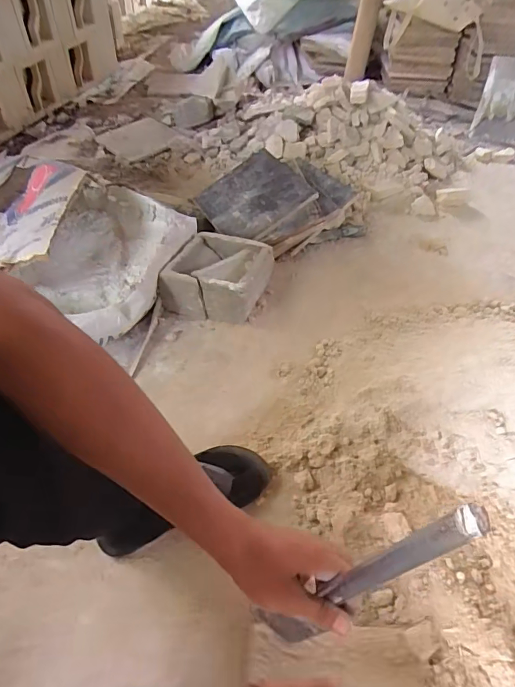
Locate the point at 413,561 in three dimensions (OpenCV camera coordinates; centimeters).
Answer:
(10.6, 14.8, 29.2)

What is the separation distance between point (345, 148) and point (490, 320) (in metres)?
0.728

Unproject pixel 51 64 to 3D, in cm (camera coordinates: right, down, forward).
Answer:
(-66.3, -89.8, 139.1)

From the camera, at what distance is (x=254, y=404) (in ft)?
2.641

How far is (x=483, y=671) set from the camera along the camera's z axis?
1.659 ft

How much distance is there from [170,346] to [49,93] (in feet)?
3.825

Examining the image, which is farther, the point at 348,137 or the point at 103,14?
the point at 103,14

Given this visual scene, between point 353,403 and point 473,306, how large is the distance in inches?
18.03

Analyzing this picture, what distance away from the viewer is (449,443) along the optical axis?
654 millimetres

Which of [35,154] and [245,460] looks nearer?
[245,460]

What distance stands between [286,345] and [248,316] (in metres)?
0.106

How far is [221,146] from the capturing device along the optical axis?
1.372 metres

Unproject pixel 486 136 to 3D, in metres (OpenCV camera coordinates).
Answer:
(0.879, -0.797, 1.658)

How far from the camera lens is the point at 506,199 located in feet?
4.381

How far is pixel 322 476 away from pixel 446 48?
74.99 inches

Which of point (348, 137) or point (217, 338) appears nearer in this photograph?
point (217, 338)

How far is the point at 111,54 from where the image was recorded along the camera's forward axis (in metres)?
1.635

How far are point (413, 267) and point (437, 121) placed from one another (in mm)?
1002

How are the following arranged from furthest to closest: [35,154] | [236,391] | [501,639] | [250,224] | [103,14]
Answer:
[103,14] > [35,154] > [250,224] > [236,391] > [501,639]

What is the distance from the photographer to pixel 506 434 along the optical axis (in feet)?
2.029

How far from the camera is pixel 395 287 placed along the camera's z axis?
1.052 metres

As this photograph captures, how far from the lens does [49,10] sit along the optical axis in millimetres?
1258

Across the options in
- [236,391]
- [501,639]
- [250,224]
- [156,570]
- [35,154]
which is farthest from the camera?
[35,154]
